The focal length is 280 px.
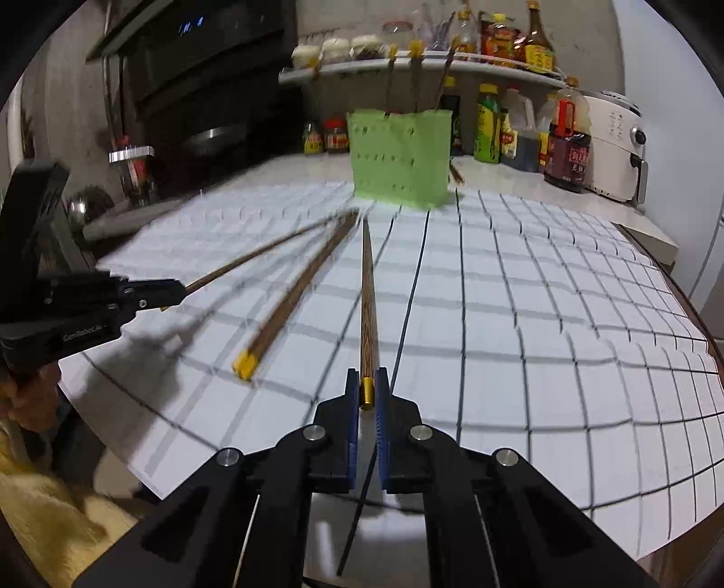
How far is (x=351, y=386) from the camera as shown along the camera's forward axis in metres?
0.107

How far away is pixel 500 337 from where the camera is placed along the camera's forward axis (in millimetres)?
173

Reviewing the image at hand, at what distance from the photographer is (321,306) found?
8.31 inches

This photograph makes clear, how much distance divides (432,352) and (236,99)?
3.579 ft

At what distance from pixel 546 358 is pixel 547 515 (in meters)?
0.137

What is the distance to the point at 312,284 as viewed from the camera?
0.233 meters

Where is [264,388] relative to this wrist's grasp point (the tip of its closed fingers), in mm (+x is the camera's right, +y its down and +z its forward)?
(-62, 11, 27)

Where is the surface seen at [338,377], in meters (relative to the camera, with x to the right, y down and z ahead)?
(-0.016, 0.041, 0.161)

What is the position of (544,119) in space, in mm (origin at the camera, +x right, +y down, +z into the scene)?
(490, -521, 513)

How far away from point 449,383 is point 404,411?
7.1cm

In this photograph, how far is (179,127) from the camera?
80.4 centimetres

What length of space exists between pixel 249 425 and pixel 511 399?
149mm

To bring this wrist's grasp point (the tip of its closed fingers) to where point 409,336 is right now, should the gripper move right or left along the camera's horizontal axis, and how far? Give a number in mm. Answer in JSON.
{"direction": "right", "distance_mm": 28}

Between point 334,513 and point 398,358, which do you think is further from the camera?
point 398,358

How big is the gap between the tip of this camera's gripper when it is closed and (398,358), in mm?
46

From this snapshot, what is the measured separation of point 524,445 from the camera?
11.6 cm

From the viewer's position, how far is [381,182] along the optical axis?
36.9 cm

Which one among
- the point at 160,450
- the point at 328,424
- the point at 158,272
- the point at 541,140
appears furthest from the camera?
the point at 541,140

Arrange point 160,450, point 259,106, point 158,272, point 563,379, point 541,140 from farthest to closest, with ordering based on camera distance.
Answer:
1. point 259,106
2. point 541,140
3. point 158,272
4. point 563,379
5. point 160,450

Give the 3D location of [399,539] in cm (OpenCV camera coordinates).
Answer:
(1.5, 10.1, 9.0)

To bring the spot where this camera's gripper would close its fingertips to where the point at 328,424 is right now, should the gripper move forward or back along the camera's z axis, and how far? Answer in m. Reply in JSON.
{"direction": "back", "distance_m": 0.045}

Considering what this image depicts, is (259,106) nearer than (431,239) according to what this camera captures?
No

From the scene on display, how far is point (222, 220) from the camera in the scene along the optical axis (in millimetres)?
384

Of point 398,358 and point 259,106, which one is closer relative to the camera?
point 398,358

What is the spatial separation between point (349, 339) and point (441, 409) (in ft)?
0.249

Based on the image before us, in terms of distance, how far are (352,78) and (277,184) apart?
0.485 meters

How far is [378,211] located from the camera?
0.354 m
